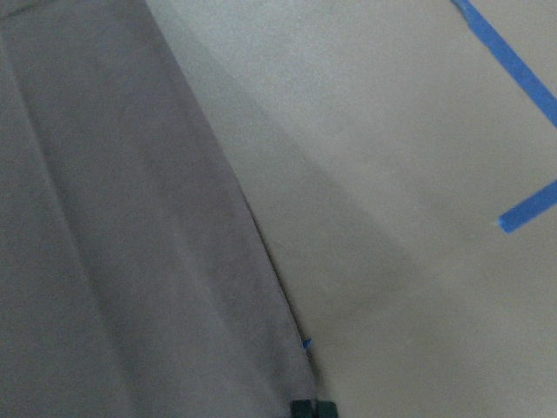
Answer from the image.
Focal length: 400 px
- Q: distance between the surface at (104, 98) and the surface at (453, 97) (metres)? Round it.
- ~0.21 m
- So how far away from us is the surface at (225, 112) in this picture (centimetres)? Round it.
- ~25 cm
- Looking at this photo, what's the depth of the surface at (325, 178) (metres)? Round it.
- ~0.23 m
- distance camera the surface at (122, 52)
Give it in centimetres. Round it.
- ~27 cm
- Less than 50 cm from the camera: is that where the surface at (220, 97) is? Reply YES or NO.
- YES
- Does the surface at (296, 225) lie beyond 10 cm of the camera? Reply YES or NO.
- YES
